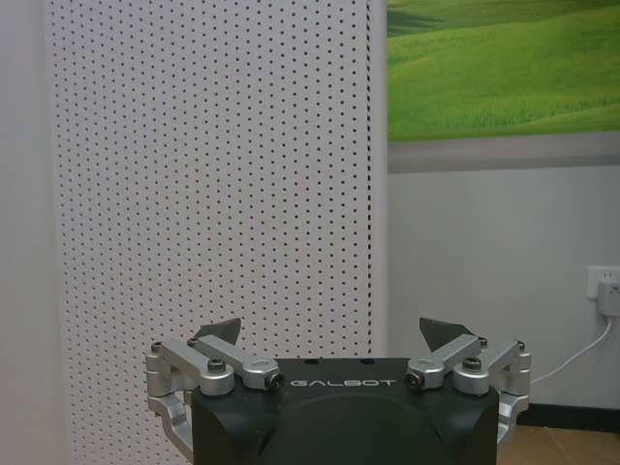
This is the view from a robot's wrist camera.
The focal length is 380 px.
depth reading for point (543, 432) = 98.9 centimeters
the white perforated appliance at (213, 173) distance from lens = 57.1 centimeters
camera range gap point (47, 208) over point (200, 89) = 11.3 centimeters
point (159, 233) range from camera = 59.4 centimeters
